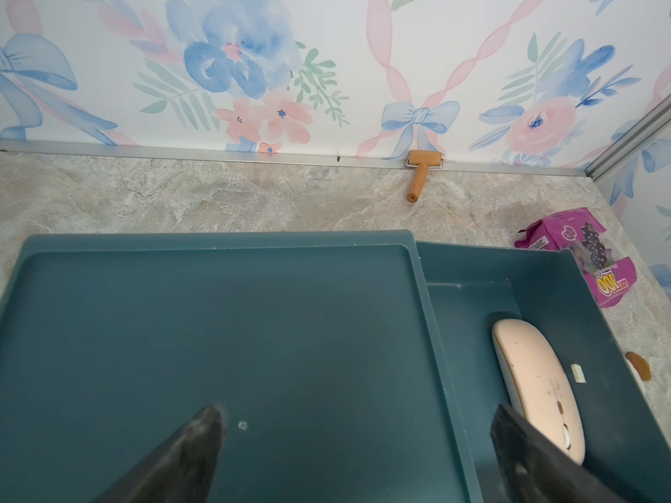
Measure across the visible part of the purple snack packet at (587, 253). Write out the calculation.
Real size ≈ 17.4 cm
Opposite edges: (540, 220), (632, 285)
Size in the image = √((632 − 540)² + (285 − 220)²) = 113 px
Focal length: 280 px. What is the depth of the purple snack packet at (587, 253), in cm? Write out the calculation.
Distance from the camera = focal length × real size ÷ size in the image = 280 × 17.4 ÷ 113 = 43.1 cm
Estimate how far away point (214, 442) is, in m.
0.089
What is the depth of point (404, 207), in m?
0.490
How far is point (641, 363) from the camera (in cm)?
42.1
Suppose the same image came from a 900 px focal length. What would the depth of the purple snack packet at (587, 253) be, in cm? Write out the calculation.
Distance from the camera = focal length × real size ÷ size in the image = 900 × 17.4 ÷ 113 = 138.6 cm
